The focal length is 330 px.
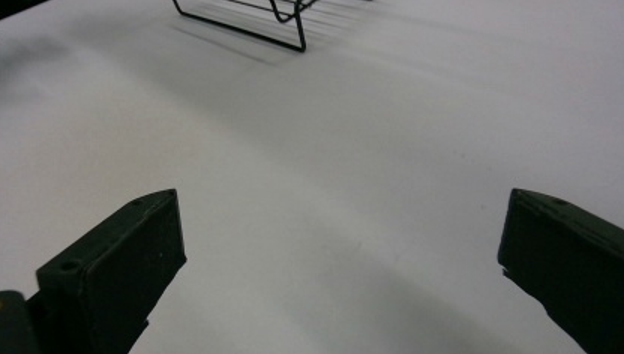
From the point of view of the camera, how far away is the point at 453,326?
0.431ft

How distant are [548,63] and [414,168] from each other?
134 mm

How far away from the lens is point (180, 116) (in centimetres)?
25.1

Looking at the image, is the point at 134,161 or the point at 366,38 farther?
the point at 366,38

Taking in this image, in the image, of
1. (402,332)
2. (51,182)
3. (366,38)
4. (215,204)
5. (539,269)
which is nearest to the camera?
(539,269)

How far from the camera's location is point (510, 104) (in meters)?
0.205

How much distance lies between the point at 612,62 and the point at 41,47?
1.814 feet

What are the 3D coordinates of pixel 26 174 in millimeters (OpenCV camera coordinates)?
(-209, -2, 235)

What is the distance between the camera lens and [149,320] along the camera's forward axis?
0.152 m

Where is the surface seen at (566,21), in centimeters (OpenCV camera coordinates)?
(19.6, -12.0, 25.1)

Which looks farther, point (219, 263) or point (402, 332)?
point (219, 263)

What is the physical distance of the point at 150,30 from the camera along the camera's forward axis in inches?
14.30

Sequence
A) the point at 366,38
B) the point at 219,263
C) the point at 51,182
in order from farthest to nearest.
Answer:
the point at 366,38, the point at 51,182, the point at 219,263

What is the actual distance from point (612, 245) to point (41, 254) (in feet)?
0.819

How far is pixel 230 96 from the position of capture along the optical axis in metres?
0.257

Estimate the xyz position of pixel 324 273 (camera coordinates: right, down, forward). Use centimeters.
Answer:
(0.6, 4.5, 15.3)

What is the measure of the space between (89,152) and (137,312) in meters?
0.218

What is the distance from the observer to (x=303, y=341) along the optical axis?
0.136 m

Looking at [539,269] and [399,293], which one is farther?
[399,293]

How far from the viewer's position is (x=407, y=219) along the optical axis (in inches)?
6.49

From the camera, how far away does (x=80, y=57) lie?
13.73 inches

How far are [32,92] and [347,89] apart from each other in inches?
12.19

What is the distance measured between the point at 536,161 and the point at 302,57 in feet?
0.620
